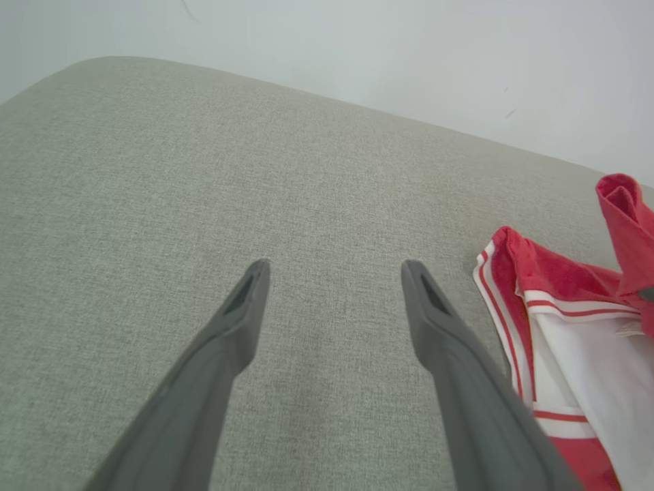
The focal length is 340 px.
1. Work out how far the garment @ 578,348 is from the camera's viewpoint.
I'd say 190 mm.
2. From where this photo was taken, how far away is the point at 101,88?
317 mm.
3. I want to know how far the point at 472,304 is from the camera.
It's roughly 219 mm from the lens.
4. Could you estimate how far the point at 522,290 is from the camera?
I'd estimate 204 mm.
5. The point at 346,343: less than 140 mm from camera?
No.
6. Compute the depth of the point at 259,286 in camera coordinates.
Maybe 96 mm.
